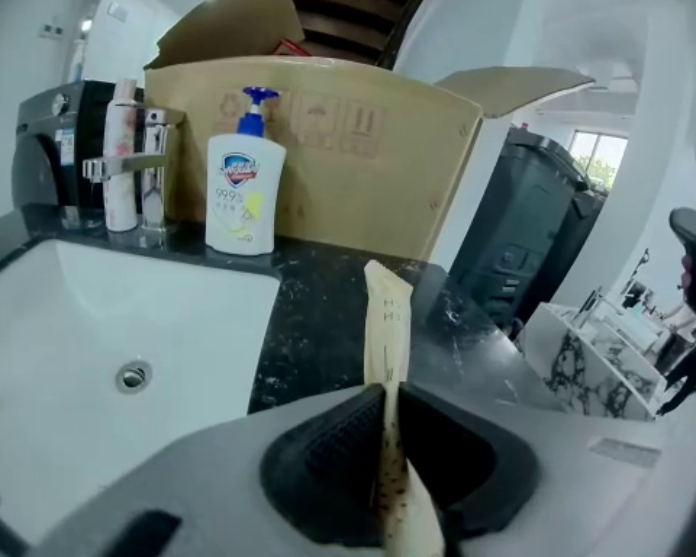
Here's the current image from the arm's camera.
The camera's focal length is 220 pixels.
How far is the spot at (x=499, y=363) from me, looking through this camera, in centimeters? In this image, the depth of the spot at (x=499, y=363) is roughly 19.6 cm.
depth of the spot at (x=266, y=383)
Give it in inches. Looking through the camera, the spot at (x=266, y=383) is about 5.6 in away.
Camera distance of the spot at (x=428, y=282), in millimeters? Relative to the camera, the spot at (x=428, y=282) sits at a depth of 334 mm.
